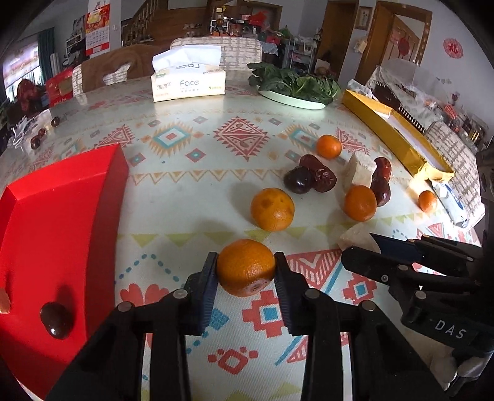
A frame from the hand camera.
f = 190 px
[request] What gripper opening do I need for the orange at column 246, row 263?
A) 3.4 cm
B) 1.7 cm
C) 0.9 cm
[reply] A
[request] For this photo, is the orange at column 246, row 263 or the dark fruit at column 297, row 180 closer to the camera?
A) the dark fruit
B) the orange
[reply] B
